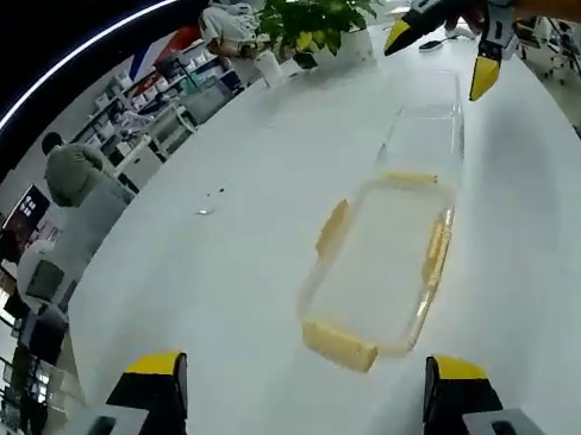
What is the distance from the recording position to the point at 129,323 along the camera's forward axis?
336 millimetres

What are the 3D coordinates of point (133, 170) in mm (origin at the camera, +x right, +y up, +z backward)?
(-1759, 563, -2407)

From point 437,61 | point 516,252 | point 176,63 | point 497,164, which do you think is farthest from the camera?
point 176,63

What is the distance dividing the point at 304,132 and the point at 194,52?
17.697 feet

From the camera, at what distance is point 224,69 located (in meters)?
4.294

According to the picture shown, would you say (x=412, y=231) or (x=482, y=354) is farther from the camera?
(x=412, y=231)

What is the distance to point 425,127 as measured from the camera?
0.313m

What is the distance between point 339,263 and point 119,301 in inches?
17.38

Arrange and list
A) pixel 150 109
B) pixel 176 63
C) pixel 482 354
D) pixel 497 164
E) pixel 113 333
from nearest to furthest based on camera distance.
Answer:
pixel 482 354 < pixel 497 164 < pixel 113 333 < pixel 176 63 < pixel 150 109

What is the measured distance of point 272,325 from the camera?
220mm

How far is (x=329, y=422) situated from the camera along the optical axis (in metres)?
0.138

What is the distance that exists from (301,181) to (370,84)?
1.133 ft

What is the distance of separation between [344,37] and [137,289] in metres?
0.814

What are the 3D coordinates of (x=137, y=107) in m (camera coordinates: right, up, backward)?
(-3.483, 2.568, -4.561)

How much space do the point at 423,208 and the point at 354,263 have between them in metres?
0.090

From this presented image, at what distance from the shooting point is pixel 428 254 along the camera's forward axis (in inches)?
6.37

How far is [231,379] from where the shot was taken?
19.6 centimetres

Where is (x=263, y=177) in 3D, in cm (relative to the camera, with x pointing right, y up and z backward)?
(-4.4, 6.6, -41.0)

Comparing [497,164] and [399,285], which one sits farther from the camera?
[497,164]

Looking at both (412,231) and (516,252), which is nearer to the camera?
(516,252)

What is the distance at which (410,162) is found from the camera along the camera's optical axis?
0.280m

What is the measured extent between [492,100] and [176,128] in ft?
10.215

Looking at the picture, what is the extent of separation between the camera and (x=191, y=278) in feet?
1.070
